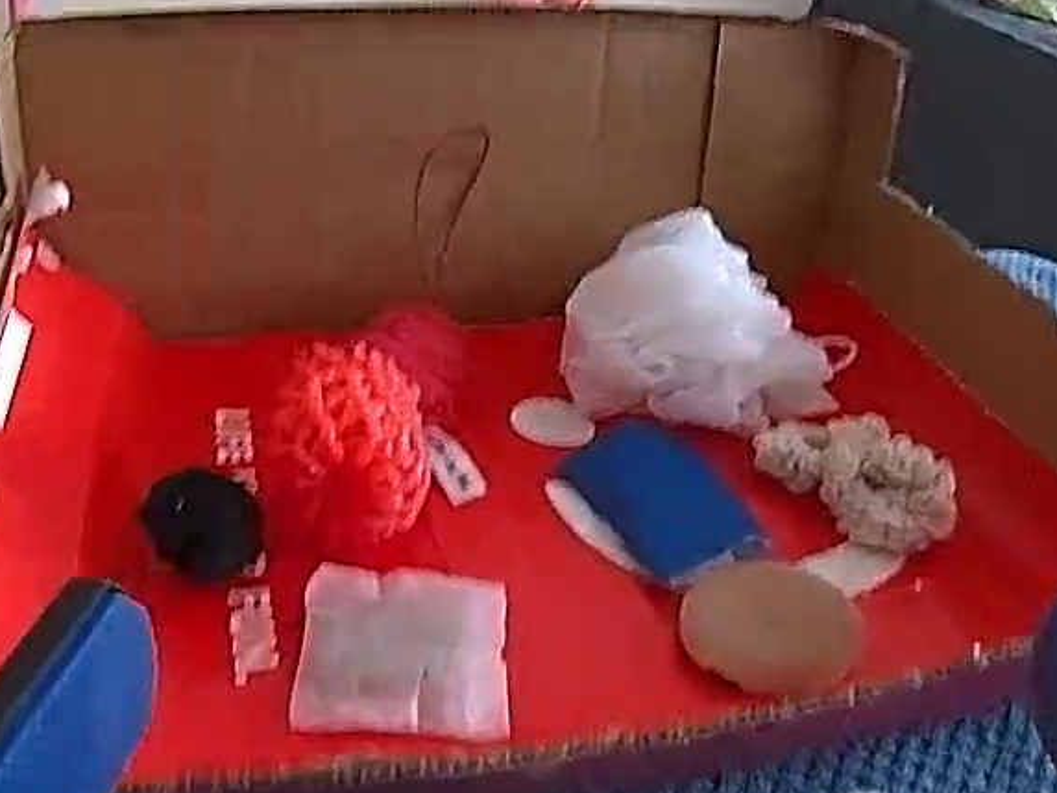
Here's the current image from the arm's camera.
Does a 0.022 m opening suffice to grasp the red knitted ball near [342, 463] across its width? Return JSON.
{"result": false}
Between the beige scrunchie and the black pom-pom, which is further from where the shot was taken? Return JSON.
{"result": "beige scrunchie"}
